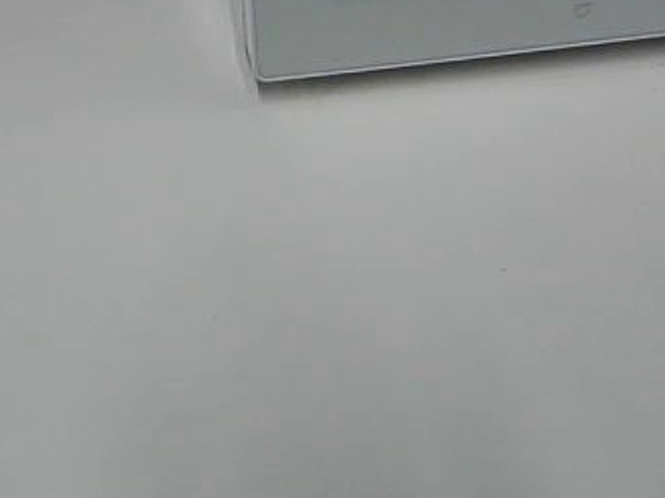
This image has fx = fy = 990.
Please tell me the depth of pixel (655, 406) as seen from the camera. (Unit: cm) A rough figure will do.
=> Its depth is about 39 cm.
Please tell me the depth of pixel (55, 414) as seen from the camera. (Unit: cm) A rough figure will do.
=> Its depth is about 40 cm.
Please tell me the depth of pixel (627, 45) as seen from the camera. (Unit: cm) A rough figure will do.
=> Its depth is about 52 cm.
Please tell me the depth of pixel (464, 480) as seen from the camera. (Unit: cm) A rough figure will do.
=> Its depth is about 38 cm.
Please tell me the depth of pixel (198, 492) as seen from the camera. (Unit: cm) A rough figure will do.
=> Its depth is about 38 cm.
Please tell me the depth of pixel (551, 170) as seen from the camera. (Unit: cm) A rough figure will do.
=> Its depth is about 47 cm.
